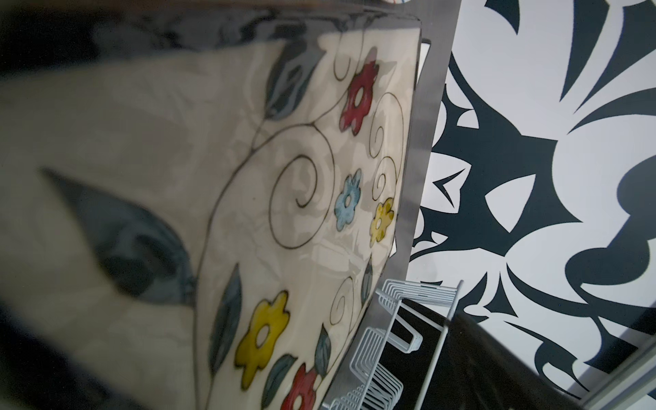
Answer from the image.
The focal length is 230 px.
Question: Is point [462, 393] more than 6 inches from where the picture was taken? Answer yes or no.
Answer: no

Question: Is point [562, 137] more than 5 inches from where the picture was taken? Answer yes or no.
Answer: yes

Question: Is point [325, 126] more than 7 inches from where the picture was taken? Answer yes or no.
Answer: no

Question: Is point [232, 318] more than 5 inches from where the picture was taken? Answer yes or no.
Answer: no

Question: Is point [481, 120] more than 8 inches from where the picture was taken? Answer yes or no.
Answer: yes

